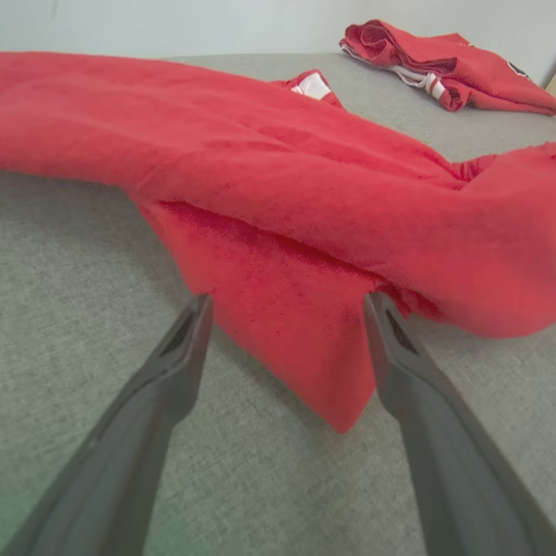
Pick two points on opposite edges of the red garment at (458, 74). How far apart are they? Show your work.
Actual size: about 19.5 cm
Opposite edges: (362, 25), (529, 111)
Size in the image = sqrt((529 - 362)^2 + (111 - 25)^2) = 188 px
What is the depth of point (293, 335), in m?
0.125
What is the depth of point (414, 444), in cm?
7.6
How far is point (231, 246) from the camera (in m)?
0.135
